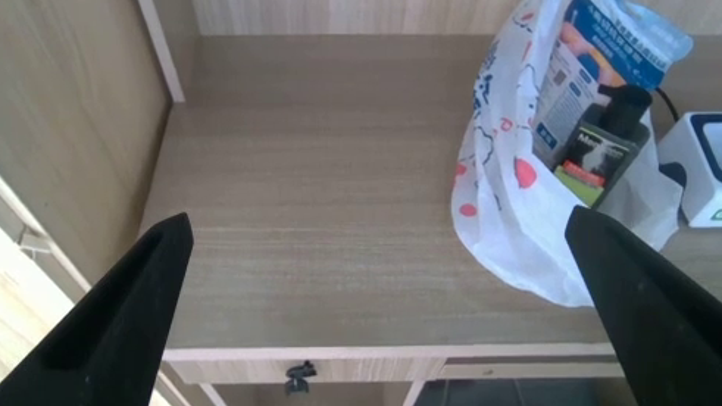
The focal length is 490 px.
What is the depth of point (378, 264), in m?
0.458
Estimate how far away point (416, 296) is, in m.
0.439
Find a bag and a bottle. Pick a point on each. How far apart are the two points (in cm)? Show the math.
Bag: pixel (513, 203), depth ≈ 41.6 cm
Bottle: pixel (605, 143), depth ≈ 43.7 cm
Offset across the image ≈ 10.7 cm
Depth offset = 43.7 − 41.6 = 2.1 cm
Total distance = √(offset across the image² + depth offset²) = √(10.7² + 2.1²) = 10.9 cm
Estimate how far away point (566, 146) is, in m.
0.473
